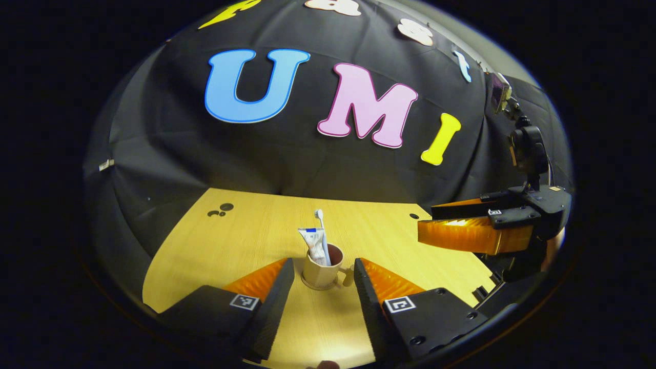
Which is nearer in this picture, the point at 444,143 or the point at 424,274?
the point at 424,274

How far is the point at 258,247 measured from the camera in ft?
1.264

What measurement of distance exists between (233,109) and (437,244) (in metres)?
0.585

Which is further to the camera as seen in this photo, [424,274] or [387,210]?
[387,210]

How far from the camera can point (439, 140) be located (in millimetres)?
614

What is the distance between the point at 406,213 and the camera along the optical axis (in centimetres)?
71.9

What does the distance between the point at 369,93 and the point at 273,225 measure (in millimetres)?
589

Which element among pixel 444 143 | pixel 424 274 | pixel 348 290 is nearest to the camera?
pixel 348 290

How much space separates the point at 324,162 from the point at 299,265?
0.402 metres

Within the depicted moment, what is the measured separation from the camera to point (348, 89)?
17.22 inches

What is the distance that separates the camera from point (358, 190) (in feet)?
2.291

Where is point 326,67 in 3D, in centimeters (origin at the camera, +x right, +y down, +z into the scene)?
(-0.5, -43.0, 37.8)

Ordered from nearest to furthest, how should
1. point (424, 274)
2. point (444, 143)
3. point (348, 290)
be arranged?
point (348, 290)
point (424, 274)
point (444, 143)

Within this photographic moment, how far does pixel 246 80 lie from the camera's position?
0.347 meters

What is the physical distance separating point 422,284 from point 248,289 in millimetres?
465

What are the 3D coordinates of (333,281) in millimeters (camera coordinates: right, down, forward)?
(13, 246, 331)

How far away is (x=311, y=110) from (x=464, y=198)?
39.88 inches

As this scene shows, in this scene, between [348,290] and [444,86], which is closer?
[348,290]

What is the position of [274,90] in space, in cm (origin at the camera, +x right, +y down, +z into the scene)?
(-16.0, -33.8, 39.4)

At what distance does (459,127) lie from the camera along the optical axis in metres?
0.591

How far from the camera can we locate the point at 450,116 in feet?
1.795

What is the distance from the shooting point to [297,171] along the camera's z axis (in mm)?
598

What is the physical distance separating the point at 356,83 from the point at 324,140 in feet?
0.832
